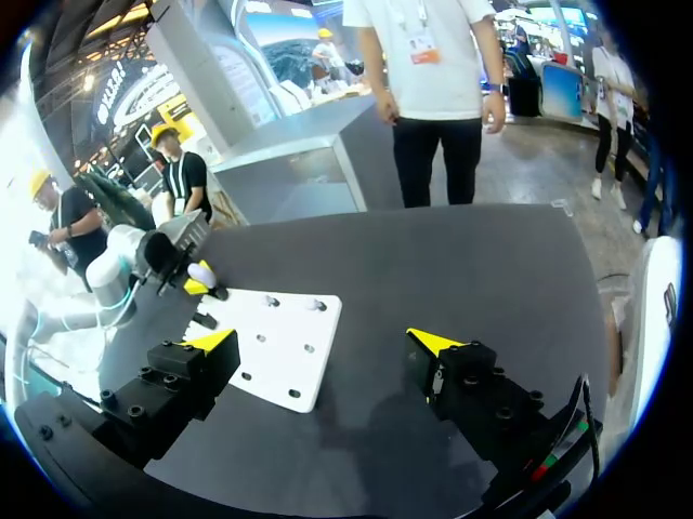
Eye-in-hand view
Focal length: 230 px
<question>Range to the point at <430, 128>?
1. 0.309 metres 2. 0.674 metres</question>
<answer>2</answer>
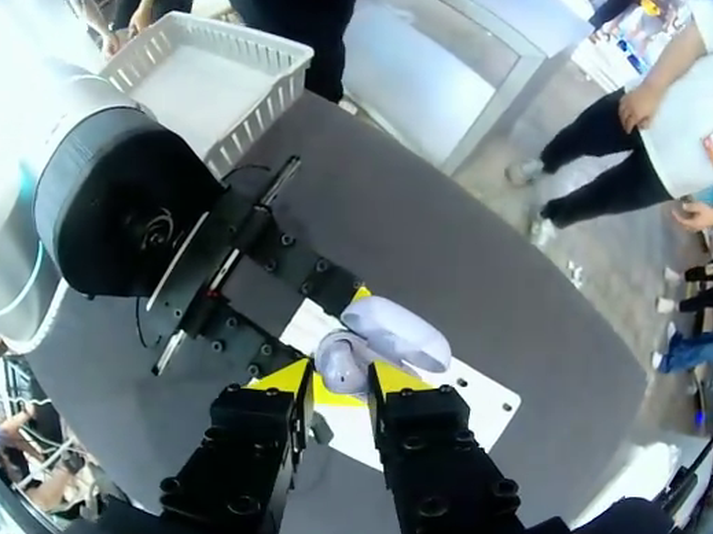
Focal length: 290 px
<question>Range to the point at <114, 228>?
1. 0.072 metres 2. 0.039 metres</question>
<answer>1</answer>
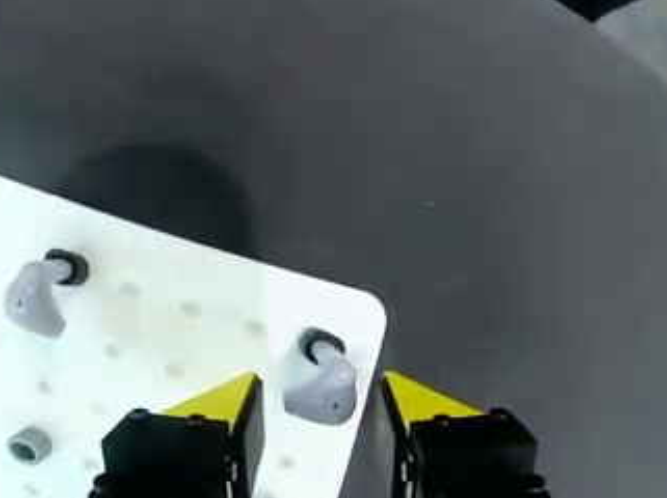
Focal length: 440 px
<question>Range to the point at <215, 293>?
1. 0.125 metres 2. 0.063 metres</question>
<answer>1</answer>
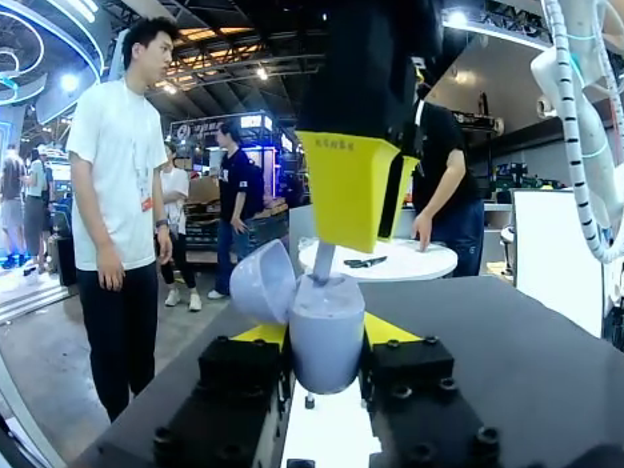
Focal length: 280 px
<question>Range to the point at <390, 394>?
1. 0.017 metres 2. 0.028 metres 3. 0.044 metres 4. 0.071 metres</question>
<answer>4</answer>
